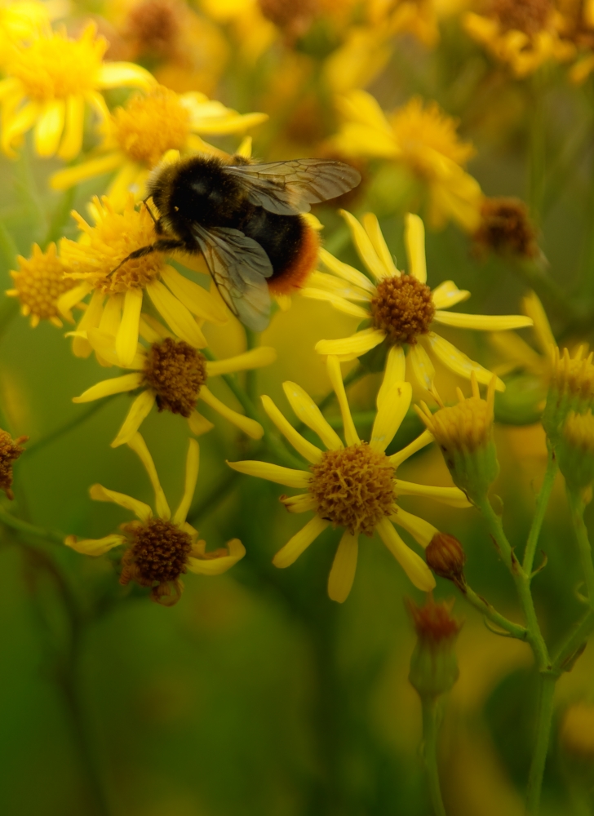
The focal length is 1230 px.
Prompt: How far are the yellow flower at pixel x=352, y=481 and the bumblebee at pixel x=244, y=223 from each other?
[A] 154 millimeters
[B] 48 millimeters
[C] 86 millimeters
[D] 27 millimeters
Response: D

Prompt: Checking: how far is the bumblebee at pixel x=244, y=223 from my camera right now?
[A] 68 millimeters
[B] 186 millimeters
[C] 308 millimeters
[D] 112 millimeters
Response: D

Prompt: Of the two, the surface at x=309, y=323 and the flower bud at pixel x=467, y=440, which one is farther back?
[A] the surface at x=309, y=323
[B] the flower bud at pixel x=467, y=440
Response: A

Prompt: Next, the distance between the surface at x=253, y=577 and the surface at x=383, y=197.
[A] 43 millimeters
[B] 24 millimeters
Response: A

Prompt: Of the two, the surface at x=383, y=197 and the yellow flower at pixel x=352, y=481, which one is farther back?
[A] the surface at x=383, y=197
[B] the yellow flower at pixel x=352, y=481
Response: A

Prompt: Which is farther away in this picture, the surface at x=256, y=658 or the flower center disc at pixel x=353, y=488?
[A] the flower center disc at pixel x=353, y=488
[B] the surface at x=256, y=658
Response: B

